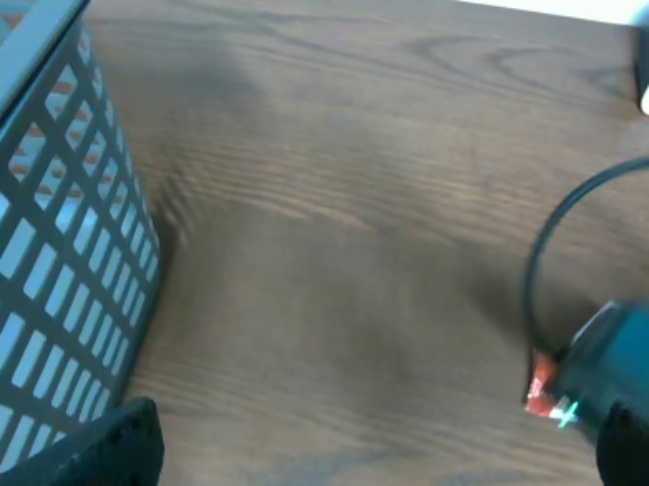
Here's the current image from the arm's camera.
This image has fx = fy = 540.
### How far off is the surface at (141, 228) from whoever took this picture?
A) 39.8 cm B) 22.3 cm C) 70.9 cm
A) 39.8 cm

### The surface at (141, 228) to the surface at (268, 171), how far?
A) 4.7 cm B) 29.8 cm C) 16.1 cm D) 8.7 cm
C) 16.1 cm

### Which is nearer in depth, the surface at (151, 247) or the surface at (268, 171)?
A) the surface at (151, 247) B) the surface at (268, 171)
A) the surface at (151, 247)

